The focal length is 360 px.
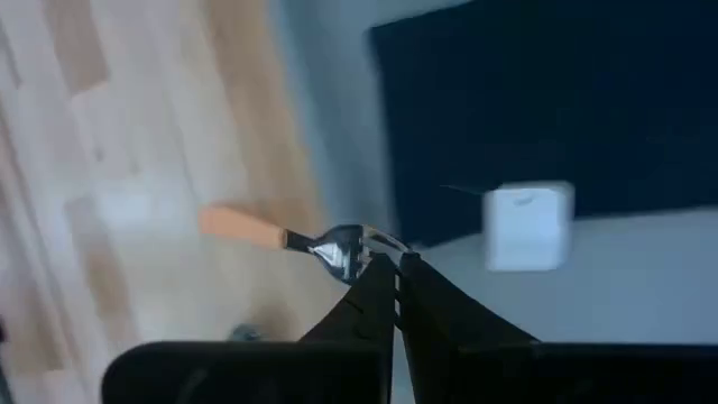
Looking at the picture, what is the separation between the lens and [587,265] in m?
0.187

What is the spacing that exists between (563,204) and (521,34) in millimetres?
84

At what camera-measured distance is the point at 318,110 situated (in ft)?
0.658

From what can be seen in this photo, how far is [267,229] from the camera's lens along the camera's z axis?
0.241 meters

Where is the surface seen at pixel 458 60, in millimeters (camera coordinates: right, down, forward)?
(48, -72, 182)

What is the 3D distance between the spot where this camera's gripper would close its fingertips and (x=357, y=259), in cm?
1.2

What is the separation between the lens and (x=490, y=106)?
17.8 centimetres

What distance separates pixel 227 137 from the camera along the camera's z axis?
0.242m

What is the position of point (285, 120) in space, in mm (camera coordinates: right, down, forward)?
(-47, -52, 229)

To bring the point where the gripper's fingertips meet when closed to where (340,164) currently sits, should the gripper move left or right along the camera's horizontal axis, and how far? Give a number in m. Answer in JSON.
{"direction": "left", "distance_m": 0.022}

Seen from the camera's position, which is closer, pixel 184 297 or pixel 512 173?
pixel 512 173

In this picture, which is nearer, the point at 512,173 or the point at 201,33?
the point at 512,173

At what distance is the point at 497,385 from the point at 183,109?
10.30 inches

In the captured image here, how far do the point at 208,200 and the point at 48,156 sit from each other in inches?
6.08

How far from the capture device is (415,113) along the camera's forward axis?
0.189m

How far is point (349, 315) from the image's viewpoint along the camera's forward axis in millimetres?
67

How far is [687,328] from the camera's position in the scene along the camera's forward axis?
0.178 meters

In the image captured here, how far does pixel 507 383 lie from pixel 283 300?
0.714ft

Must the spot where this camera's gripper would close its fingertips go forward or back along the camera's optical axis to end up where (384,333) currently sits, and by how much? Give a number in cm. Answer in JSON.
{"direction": "back", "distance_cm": 4.8}

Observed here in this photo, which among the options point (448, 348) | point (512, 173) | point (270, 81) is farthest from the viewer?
point (270, 81)

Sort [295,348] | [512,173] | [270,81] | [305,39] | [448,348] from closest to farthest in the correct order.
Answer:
[295,348] → [448,348] → [512,173] → [305,39] → [270,81]

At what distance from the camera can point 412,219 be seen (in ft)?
0.620

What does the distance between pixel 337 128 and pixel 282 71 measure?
5.5 cm

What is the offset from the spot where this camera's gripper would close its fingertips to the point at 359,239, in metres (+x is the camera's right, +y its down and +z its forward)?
(-0.011, -0.008, 0.003)

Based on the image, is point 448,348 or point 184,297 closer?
point 448,348

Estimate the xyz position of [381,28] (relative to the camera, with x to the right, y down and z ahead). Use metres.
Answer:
(0.011, -0.094, 0.194)

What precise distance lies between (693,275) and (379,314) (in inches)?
7.52
